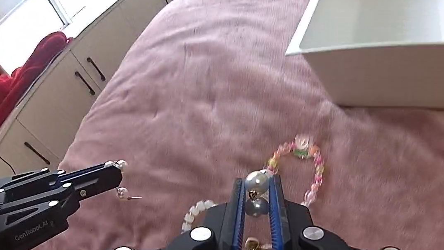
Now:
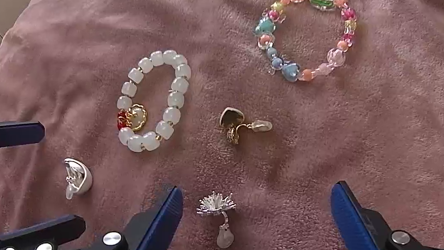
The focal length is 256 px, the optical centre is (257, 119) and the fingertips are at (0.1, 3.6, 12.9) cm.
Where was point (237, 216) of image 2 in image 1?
out of view
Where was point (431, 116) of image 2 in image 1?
[373, 224]
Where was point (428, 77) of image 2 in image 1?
[375, 195]
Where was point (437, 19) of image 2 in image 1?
[388, 138]
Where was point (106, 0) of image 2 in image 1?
[151, 153]
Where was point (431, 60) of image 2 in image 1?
[378, 181]
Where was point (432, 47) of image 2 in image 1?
[380, 170]
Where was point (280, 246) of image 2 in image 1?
out of view
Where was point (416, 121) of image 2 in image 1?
[361, 231]
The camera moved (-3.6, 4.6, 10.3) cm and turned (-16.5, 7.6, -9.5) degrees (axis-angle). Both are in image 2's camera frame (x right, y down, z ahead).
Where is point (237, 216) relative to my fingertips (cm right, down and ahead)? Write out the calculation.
Match in image 1: out of view, so can't triangulate
Estimated depth ≈ 12.1 cm
Right of the camera ≈ -1.0 cm
Down from the camera ≈ 4.9 cm
Offset = (right, down, depth) − fingertips = (-1.0, 4.9, 12.1) − (0.1, 3.6, 12.9) = (-1.1, 1.3, -0.8) cm
Is that point where the fingertips would close? yes
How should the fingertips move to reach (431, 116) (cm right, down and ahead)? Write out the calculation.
Match in image 1: (373, 224)
Lens distortion: too large to triangulate
Estimated depth ≈ 12.1 cm
Right of the camera ≈ 9.9 cm
Down from the camera ≈ -0.2 cm
Offset = (right, down, depth) − fingertips = (9.9, -0.2, 12.1) − (0.1, 3.6, 12.9) = (9.8, -3.8, -0.8) cm
Is that point where the fingertips would close? no
